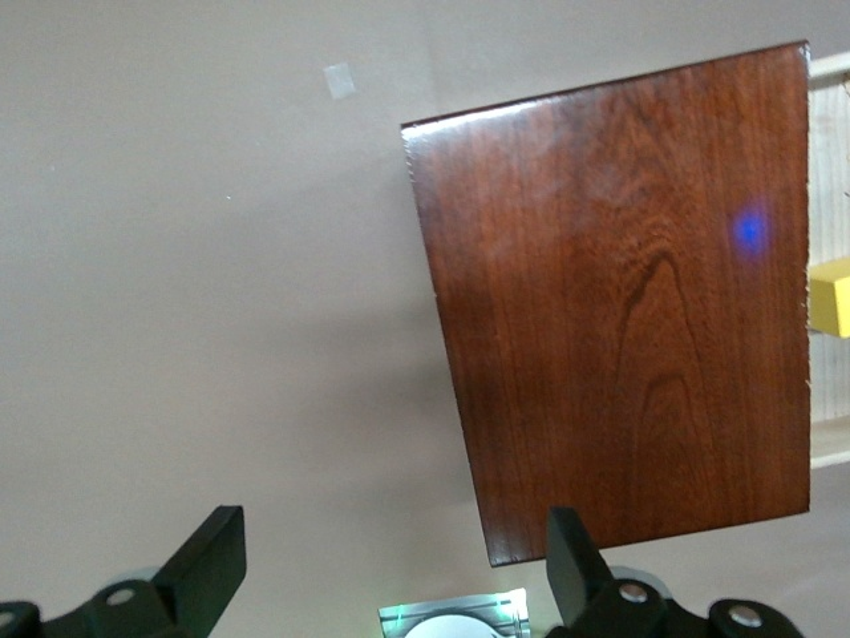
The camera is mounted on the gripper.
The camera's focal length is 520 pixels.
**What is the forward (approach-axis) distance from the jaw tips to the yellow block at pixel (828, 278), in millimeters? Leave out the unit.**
258

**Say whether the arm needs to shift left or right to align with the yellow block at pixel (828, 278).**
right

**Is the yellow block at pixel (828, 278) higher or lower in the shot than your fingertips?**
higher

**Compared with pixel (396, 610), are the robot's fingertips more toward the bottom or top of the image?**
top

